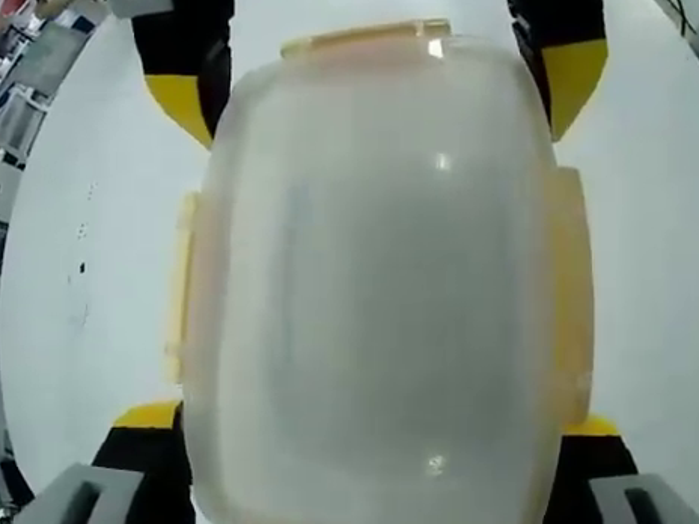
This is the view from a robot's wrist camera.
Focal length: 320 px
How much distance separates the camera from the spot at pixel (586,202)?
Answer:
12.4 centimetres
How much distance separates the camera from the spot at pixel (589,202)?
Answer:
12.4 centimetres
How much distance separates the camera from the spot at pixel (167,104)?
Answer:
8.4 centimetres
How much distance separates the camera from the spot at pixel (571,89)?
Answer:
6.2 centimetres
How much distance separates the camera from the spot at pixel (133,283)?
Answer:
20.2 centimetres
How much distance separates the camera from the spot at pixel (641,310)?
Answer:
10.6 centimetres
Quick one: depth of the spot at pixel (109,187)?
Answer:
24.3 centimetres
